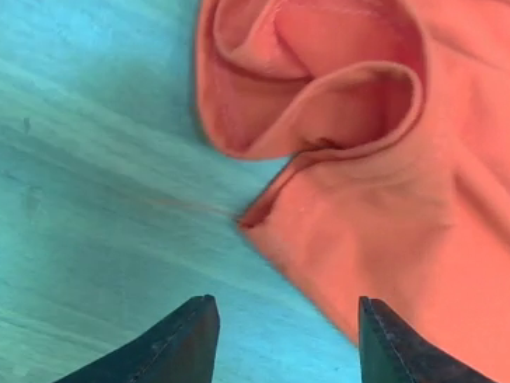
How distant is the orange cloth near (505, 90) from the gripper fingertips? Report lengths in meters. 0.152 metres
